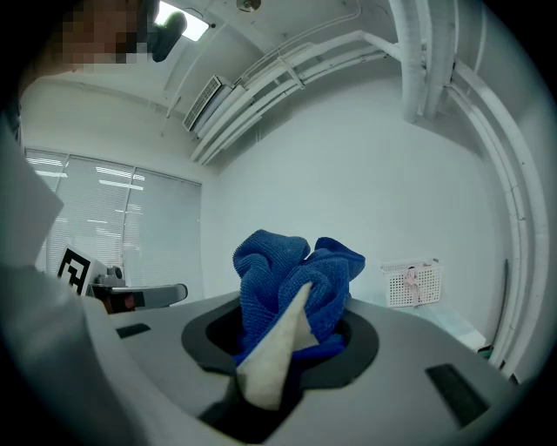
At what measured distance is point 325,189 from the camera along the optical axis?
1.057 m

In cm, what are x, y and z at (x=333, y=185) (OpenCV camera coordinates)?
(44.2, -30.7, 101.4)

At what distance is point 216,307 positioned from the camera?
2.66 inches

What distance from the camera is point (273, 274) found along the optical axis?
91 millimetres

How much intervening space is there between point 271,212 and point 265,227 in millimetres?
184

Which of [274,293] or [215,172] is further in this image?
[215,172]

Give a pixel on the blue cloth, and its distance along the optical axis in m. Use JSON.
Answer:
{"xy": [291, 293], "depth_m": 0.076}

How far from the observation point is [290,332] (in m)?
0.062

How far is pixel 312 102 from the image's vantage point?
1.158 m

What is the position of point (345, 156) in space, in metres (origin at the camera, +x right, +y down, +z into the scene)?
(0.541, -0.549, 0.960)

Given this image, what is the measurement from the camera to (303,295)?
0.071 m

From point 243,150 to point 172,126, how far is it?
1.493m

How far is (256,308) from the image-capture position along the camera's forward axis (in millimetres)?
73

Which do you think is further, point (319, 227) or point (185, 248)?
point (185, 248)

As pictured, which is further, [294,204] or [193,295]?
[193,295]

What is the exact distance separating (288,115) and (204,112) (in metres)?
1.069

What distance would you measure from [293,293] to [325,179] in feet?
3.720

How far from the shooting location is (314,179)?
3.676 feet
